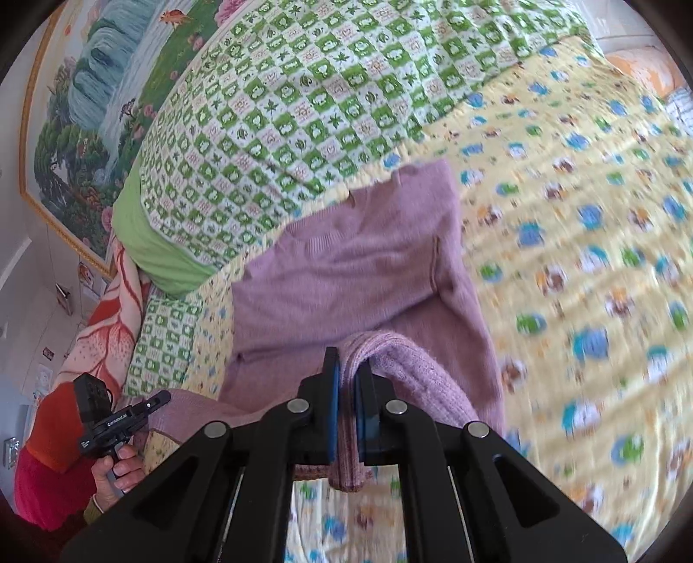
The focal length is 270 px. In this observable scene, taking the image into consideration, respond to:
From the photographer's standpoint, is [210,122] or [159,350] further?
[159,350]

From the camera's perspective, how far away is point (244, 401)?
0.393 metres

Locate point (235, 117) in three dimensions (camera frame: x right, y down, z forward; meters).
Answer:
(-0.208, -0.324, 0.407)

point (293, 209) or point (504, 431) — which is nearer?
point (504, 431)

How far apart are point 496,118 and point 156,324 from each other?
37.77 inches

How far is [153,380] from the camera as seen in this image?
23.03 inches

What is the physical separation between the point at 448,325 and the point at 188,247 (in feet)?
2.233

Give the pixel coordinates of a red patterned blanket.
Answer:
(100, 329)

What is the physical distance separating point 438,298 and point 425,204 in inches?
5.04

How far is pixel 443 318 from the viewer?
0.817ft

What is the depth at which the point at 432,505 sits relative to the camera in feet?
0.134

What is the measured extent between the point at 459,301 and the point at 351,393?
0.165 metres

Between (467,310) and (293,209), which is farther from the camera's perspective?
(293,209)

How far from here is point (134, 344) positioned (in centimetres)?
60.4

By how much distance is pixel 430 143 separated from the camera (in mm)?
388

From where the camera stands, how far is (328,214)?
482mm

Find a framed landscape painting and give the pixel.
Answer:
[87,121]

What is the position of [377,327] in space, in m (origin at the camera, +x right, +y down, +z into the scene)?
(0.039, 0.048, 0.305)

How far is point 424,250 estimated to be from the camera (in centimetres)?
28.1
